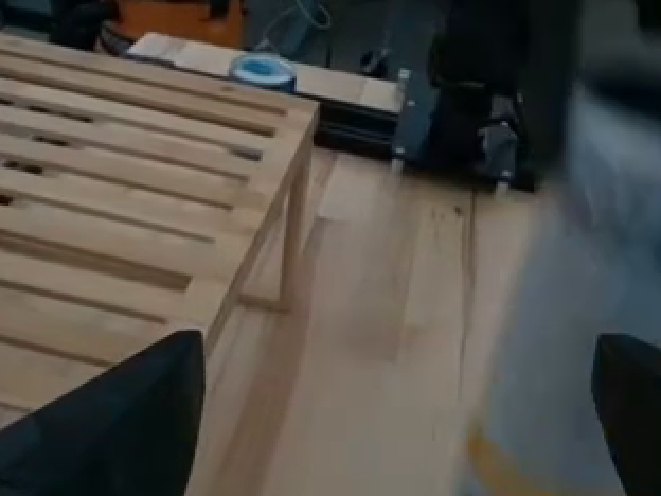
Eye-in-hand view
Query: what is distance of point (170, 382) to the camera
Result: Its depth is about 8.6 cm.
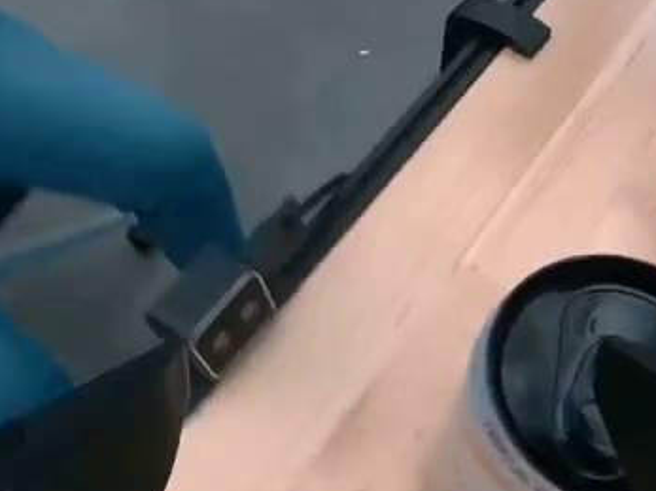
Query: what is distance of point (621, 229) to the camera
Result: Its depth is about 31.0 cm.
